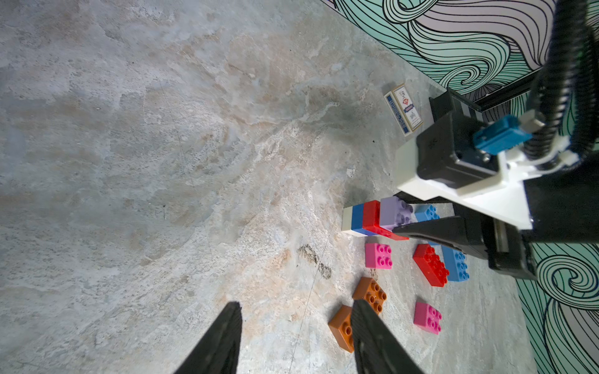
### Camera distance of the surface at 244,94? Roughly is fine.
around 27 centimeters

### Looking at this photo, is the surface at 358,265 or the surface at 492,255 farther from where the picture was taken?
the surface at 358,265

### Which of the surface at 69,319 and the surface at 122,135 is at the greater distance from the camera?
the surface at 122,135

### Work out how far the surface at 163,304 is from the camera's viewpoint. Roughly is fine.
around 18 centimeters

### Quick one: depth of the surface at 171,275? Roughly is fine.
around 19 centimeters

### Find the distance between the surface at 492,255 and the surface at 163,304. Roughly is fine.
around 28 centimeters

